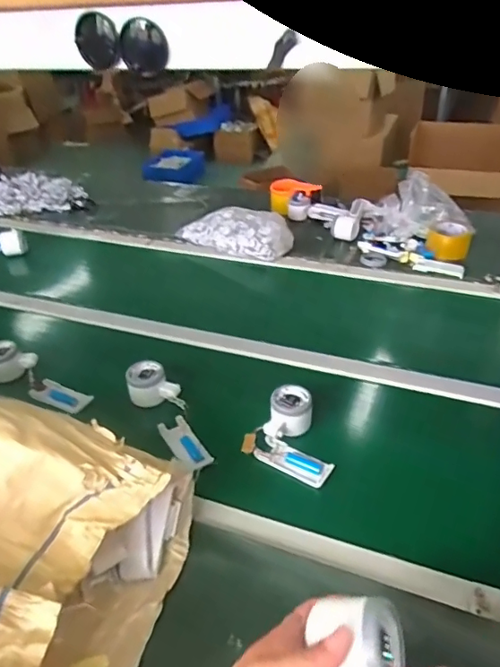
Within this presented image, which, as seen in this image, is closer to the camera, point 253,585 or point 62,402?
point 253,585

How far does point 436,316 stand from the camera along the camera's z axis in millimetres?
1235

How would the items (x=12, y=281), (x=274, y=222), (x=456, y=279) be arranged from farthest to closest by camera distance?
(x=12, y=281), (x=274, y=222), (x=456, y=279)

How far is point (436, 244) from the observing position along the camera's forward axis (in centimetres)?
123.5

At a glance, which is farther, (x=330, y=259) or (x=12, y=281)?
(x=12, y=281)

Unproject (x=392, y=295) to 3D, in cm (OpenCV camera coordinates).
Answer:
(34.5, -9.3, 126.5)

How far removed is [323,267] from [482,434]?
1.699ft

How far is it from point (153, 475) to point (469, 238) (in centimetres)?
100.5

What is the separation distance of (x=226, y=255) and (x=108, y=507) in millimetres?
857

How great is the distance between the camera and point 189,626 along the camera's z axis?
534mm

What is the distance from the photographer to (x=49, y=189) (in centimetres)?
175.5

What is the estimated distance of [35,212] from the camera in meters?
1.695

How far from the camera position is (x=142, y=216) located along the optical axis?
1.834 metres

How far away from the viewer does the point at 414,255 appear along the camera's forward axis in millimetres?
1230

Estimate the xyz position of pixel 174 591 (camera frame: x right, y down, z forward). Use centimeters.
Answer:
(-8.2, 28.0, 56.4)

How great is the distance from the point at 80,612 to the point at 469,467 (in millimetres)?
697

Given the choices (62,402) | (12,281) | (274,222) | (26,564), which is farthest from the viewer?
(12,281)

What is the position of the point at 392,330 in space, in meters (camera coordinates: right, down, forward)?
(0.354, -0.008, 1.288)

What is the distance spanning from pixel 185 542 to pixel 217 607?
0.091 m

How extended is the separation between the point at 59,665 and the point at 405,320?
1.014 meters

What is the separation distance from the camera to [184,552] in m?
0.606

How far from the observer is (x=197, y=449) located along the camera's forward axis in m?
0.725

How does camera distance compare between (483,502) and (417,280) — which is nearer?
(483,502)
